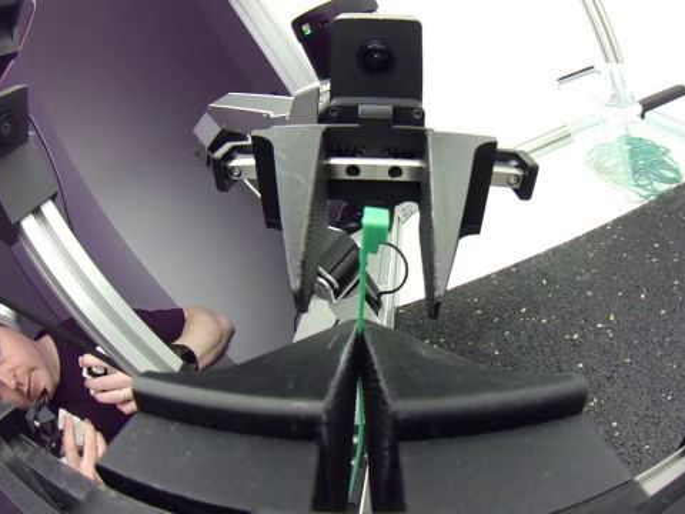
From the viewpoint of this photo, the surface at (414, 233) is 0.709 metres away.
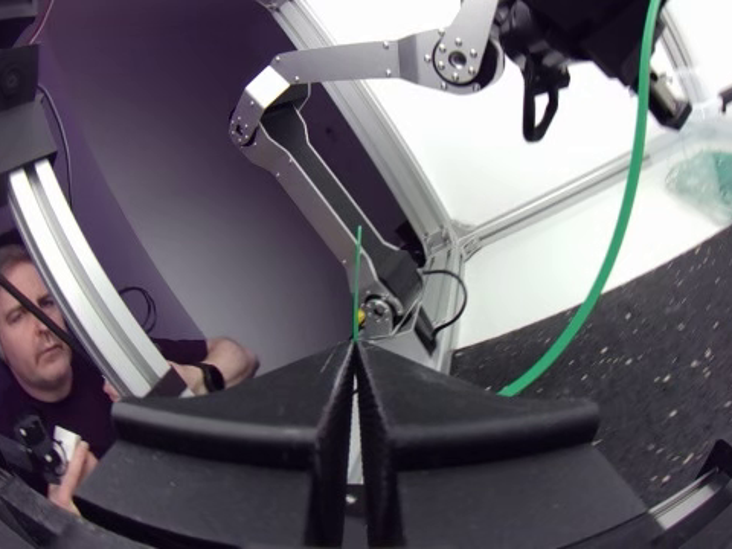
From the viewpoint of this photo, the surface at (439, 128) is 0.688 metres away.
